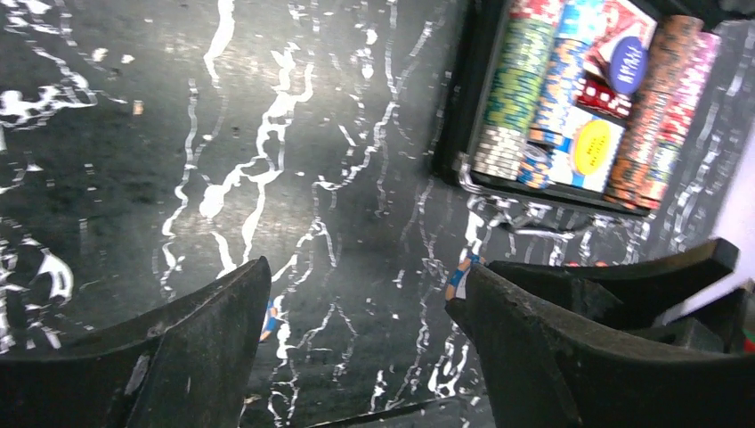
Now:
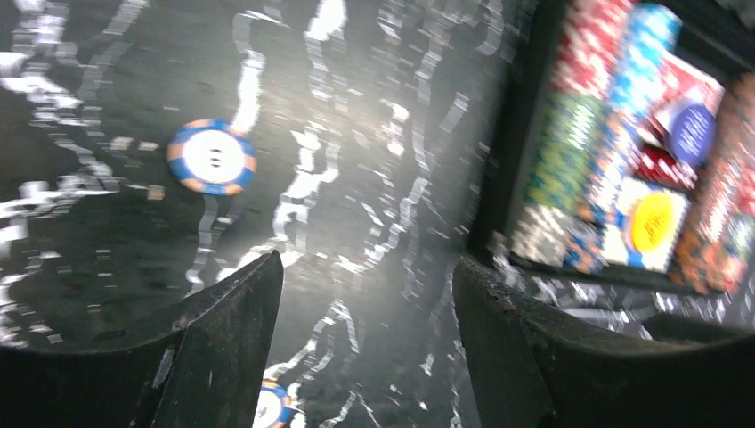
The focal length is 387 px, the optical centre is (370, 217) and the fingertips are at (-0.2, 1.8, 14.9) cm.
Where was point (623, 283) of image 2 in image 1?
[567, 201]
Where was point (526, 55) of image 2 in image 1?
out of view
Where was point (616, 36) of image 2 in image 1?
out of view
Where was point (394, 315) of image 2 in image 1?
[369, 232]
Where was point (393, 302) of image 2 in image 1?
[368, 220]
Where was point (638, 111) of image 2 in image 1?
[585, 41]
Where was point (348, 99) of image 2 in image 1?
[324, 21]
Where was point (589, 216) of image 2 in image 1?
[541, 139]
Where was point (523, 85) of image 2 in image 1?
[482, 14]
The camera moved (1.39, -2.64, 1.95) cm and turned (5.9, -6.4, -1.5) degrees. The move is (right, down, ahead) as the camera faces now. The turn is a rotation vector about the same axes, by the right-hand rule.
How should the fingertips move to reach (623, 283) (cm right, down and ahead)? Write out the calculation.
Match in image 1: (567, 201)
Lens distortion: small
Without the rotation = (567, 201) rotated by (-5.9, 6.4, 1.5) degrees = (625, 247)
Shift in y = 247 - 283 = -36 px
Pixels from centre = 247 - 217 = 30 px
Depth = (focal length × move down - pixels from centre × move ahead) / shift = (387 × (-2.64) - 30 × 1.95) / (-36) = (-1021.68 - 58.5) / (-36) = -1080.18 / (-36) = 30.0 cm
Right of the camera ≈ 19.9 cm
Down from the camera ≈ 5.1 cm
From the fingertips = (right, down, depth) - fingertips = (19.9, 5.1, 30.0) - (-0.2, 1.8, 14.9) = (20.1, 3.3, 15.1) cm
Between the fingers? no
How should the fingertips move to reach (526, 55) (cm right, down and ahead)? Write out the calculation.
Match in image 1: out of view, so can't triangulate
Depth by eye ≈ 25.9 cm
Right of the camera ≈ 10.6 cm
Down from the camera ≈ -11.0 cm
From the fingertips = (right, down, depth) - fingertips = (10.6, -11.0, 25.9) - (-0.2, 1.8, 14.9) = (10.8, -12.8, 11.0) cm
Between the fingers? no
